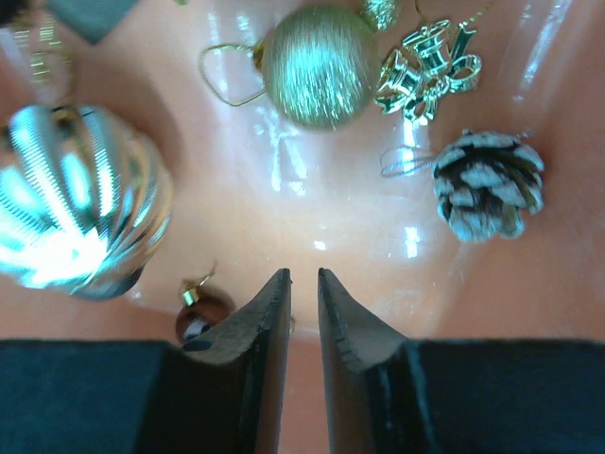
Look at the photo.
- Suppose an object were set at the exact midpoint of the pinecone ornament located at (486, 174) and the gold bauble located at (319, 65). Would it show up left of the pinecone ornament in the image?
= yes
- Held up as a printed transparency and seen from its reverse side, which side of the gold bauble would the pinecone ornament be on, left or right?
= left
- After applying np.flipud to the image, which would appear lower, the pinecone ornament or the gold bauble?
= the gold bauble
